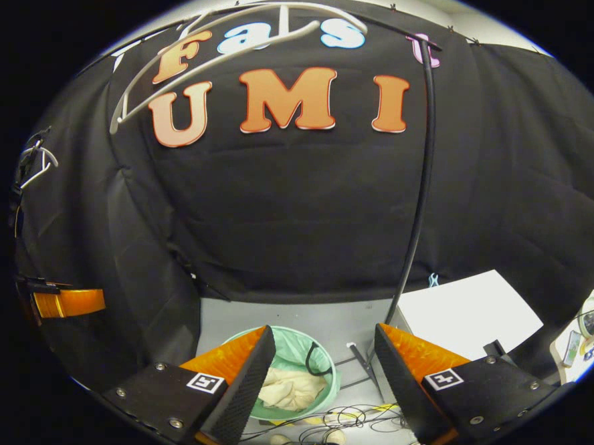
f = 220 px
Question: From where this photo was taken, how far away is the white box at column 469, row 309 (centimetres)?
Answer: 47.7 cm

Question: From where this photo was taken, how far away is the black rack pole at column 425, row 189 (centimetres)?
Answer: 34.2 cm

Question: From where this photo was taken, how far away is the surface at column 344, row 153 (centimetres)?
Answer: 76.9 cm

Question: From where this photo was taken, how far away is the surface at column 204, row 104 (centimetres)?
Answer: 66.3 cm

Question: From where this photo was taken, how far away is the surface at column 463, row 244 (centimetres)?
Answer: 98.6 cm

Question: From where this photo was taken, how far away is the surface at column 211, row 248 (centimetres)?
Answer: 104.2 cm

